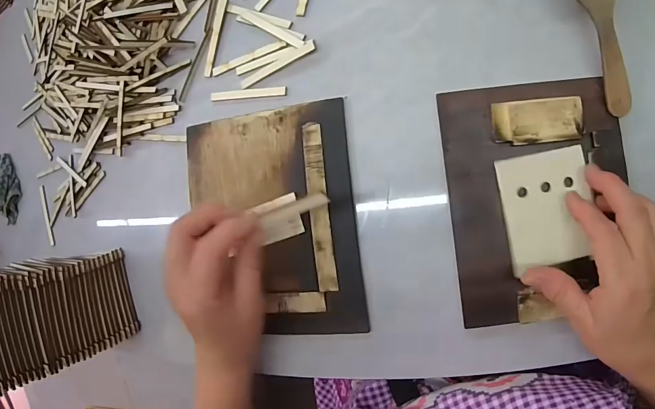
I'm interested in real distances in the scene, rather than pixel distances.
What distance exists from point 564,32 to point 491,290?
222 mm

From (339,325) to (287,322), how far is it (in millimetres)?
47

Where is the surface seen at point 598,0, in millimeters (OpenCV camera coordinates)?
(195, -152, 233)

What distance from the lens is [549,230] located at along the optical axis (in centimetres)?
27.7

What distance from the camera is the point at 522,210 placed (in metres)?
0.29

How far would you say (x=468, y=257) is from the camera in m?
0.31

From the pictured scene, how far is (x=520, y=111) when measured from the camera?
284 millimetres

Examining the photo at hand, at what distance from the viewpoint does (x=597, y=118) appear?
0.27 meters

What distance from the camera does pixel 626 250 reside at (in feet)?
0.70

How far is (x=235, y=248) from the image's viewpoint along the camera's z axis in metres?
0.28

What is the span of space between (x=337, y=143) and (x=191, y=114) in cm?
15.7

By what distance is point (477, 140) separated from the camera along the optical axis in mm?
302

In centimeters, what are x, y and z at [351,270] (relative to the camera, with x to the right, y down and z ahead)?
(1.8, 5.4, 34.2)

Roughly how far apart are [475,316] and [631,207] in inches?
5.74

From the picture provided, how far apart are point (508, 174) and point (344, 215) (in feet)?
0.44

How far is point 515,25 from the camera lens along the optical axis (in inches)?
11.60

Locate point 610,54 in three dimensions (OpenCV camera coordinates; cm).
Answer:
(20.9, -11.3, 24.6)

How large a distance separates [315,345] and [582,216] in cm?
24.3
